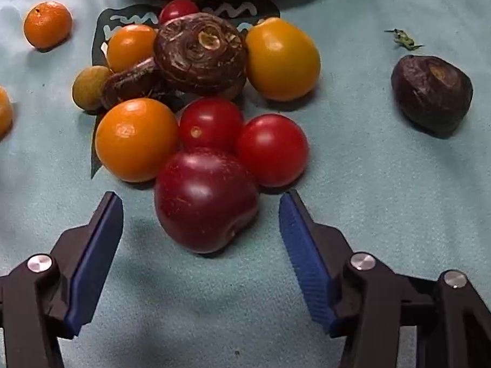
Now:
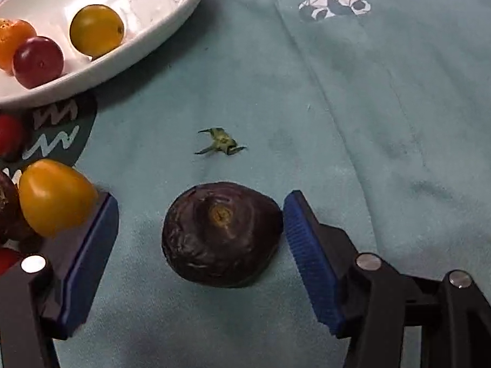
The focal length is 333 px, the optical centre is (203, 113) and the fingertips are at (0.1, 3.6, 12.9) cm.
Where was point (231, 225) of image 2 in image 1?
[446, 79]
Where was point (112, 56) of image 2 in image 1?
out of view
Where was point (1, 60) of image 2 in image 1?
out of view
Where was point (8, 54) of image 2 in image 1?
out of view
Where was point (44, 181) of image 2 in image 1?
[279, 34]
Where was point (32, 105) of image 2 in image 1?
out of view
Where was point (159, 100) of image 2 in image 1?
[339, 8]
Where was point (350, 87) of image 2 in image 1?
[481, 22]
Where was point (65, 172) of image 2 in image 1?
[298, 30]
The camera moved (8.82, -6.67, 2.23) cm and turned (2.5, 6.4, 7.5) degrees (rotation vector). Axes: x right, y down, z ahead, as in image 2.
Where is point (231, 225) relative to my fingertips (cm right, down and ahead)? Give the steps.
In image 1: (446, 79)
Lens distortion: too large to triangulate
Depth ~ 11.8 cm
Right of the camera = (x - centre x) * depth / focal length = (231 - 203) * 11.8 / 333 = 1.0 cm
Down from the camera = (y - centre y) * depth / focal length = (225 - 113) * 11.8 / 333 = 4.0 cm
From the fingertips = (right, down, depth) - fingertips = (1.0, 4.0, 11.8) - (0.1, 3.6, 12.9) = (0.9, 0.4, -1.1) cm
Between the fingers? yes
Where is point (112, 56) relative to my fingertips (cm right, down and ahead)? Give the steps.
In image 1: out of view, so can't triangulate
Depth ~ 18.4 cm
Right of the camera ~ -5.2 cm
Down from the camera ~ -3.3 cm
From the fingertips = (right, down, depth) - fingertips = (-5.2, -3.3, 18.4) - (0.1, 3.6, 12.9) = (-5.3, -6.9, 5.5) cm
Between the fingers? no
